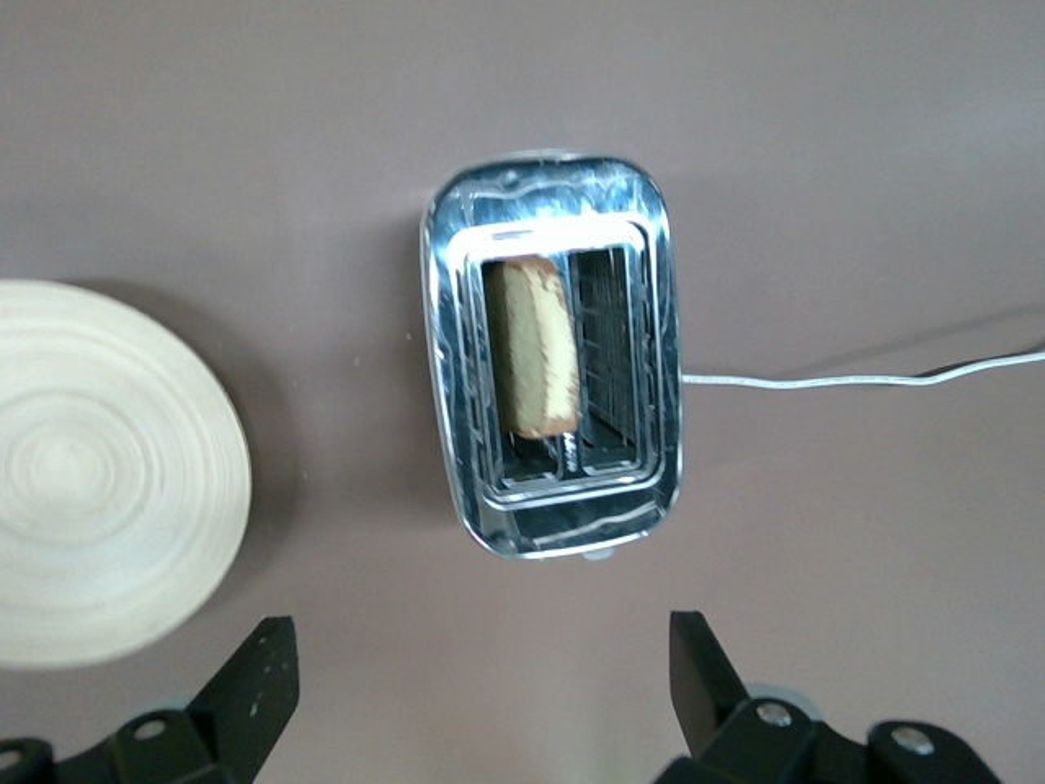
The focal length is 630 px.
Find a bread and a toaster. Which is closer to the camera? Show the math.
Bread: pixel (536, 343), depth ≈ 34.2 cm
Toaster: pixel (549, 521), depth ≈ 40.2 cm
Comparison: 34.2 < 40.2
Closer: bread
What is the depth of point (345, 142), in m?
0.503
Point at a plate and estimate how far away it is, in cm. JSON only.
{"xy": [98, 474], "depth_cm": 51.5}
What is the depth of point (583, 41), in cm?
52.0
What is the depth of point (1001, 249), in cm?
62.0
